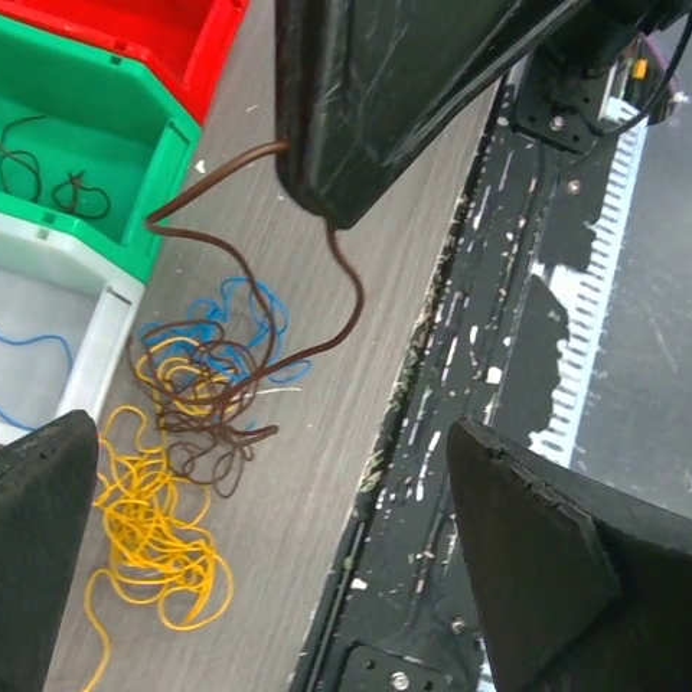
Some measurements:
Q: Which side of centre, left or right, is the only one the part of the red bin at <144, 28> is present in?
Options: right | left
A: left
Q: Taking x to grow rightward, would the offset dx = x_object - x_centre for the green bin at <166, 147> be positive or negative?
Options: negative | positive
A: negative
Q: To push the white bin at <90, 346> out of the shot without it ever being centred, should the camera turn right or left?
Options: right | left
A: right
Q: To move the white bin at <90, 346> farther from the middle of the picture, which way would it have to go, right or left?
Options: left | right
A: left
